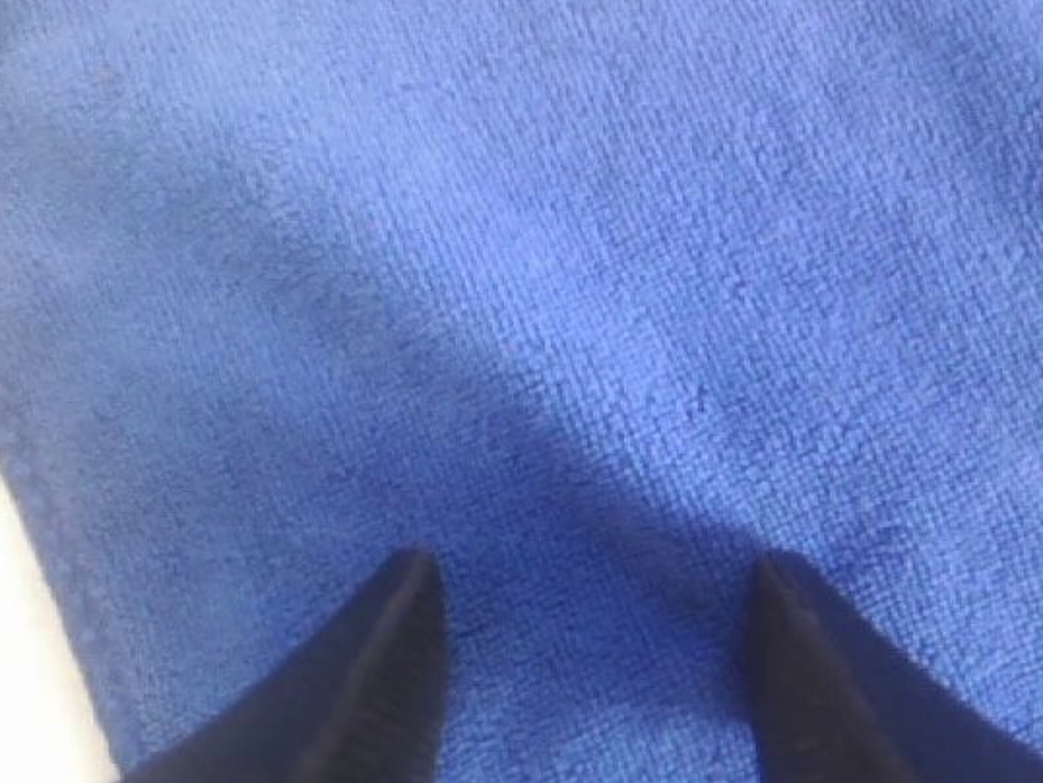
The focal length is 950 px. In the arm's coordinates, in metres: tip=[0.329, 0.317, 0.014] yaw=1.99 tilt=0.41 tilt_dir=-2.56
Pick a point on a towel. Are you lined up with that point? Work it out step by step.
Towel: at (611, 241)
Going straight down, the gripper lands at: (603, 645)
Gap right in the picture: about 0.000 m
Gap up in the picture: about 0.051 m
Picture right, in the arm's axes = (cos(yaw), sin(yaw)) = (cos(1.99), sin(1.99)) = (-0.407, 0.913)
Picture up, in the arm's axes = (-sin(yaw), cos(yaw)) = (-0.913, -0.407)
Move = gap right * picture right + gap up * picture up = 0.000 * (-0.407, 0.913) + 0.051 * (-0.913, -0.407) = (-0.047, -0.021) m
New position = tip + move = (0.329, 0.317) + (-0.047, -0.021) = (0.282, 0.296) m
Length of the move = sqrt((-0.047)^2 + (-0.021)^2) = 0.051 m
Lined up (within 0.02 m)? 0.051 >= 0.02, so no
